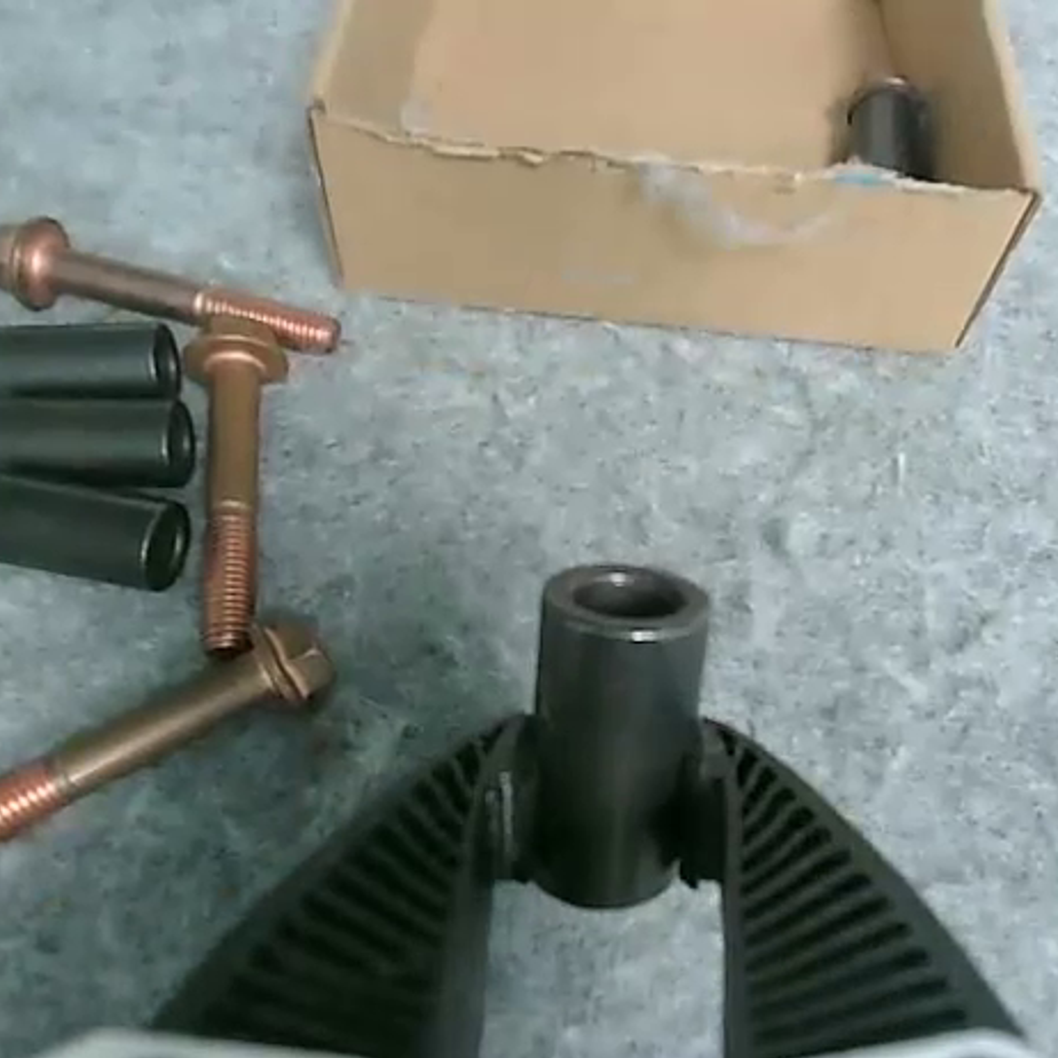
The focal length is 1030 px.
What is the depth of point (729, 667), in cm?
20.9
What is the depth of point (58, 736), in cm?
18.6
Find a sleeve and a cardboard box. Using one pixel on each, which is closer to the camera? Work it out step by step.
Sleeve: pixel (619, 656), depth ≈ 11.4 cm
Cardboard box: pixel (658, 227), depth ≈ 22.7 cm
Compare the depths: 11.4 < 22.7
Answer: sleeve
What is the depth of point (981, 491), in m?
0.241
